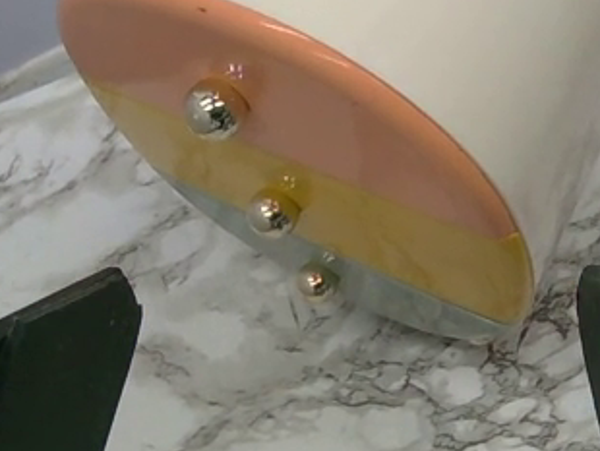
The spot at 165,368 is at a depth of 47.4 centimetres.
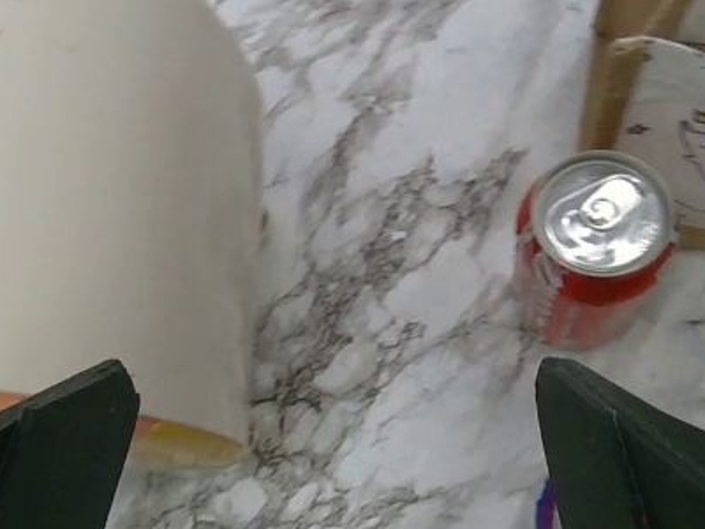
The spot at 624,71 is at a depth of 26.0 centimetres.
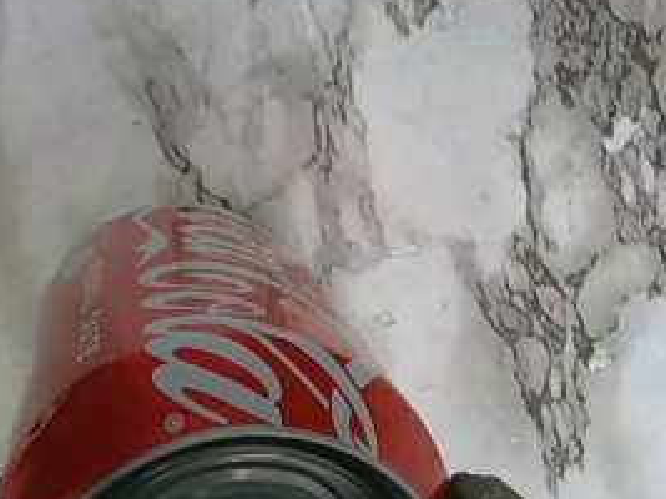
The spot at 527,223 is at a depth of 23.8 centimetres.
